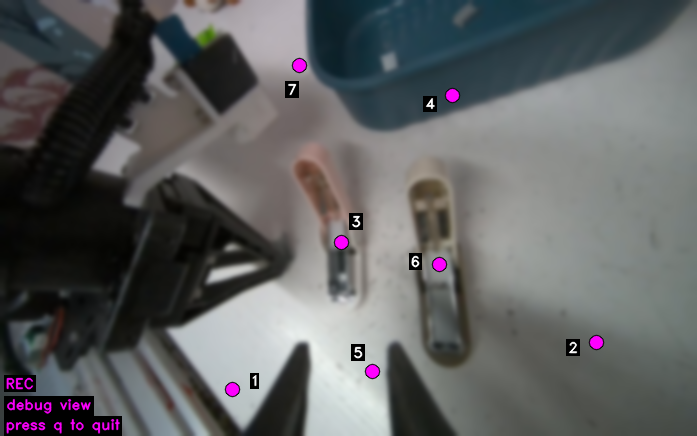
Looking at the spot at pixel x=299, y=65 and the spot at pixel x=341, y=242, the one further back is the spot at pixel x=299, y=65.
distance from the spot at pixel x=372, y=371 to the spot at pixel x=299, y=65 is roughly 29.4 centimeters
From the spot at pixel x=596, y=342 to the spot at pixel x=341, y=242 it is 14.7 centimeters.
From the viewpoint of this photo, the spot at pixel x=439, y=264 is 14.6 centimeters away.
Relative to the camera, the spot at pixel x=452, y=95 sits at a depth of 16.8 centimeters.
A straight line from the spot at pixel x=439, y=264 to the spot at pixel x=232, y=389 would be 18.3 centimeters long.
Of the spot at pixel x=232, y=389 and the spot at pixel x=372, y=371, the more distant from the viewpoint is the spot at pixel x=232, y=389.
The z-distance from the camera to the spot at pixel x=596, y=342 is 12.6 centimeters.
